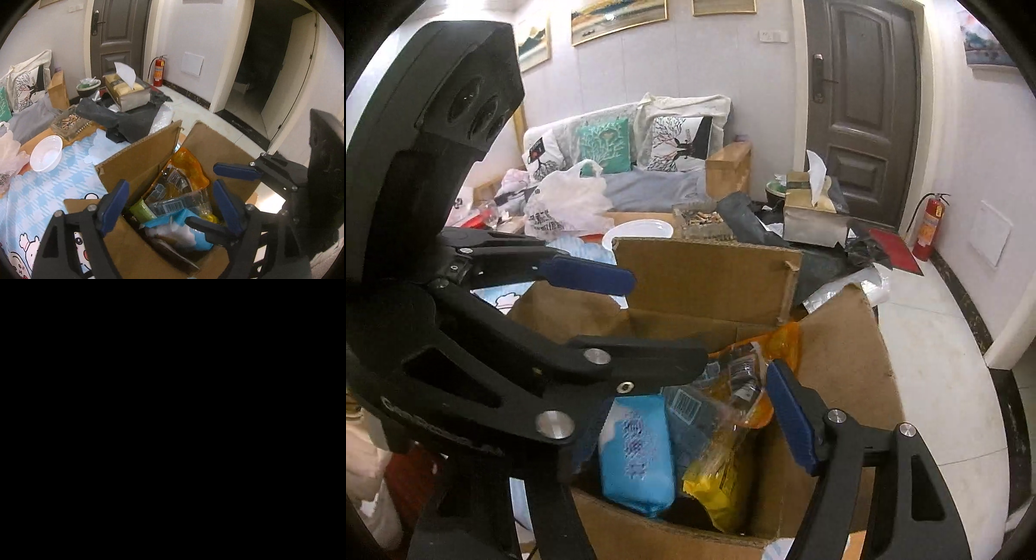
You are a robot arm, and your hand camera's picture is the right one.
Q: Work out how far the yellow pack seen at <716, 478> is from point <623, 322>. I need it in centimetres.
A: Roughly 14.8 centimetres.
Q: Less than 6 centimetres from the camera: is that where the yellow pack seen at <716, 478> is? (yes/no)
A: No.
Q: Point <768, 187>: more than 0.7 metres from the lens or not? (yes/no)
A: Yes.
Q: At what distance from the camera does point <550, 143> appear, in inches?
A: Estimated at 65.0 inches.
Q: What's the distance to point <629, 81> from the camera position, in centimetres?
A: Point <629, 81> sits about 137.7 centimetres away.
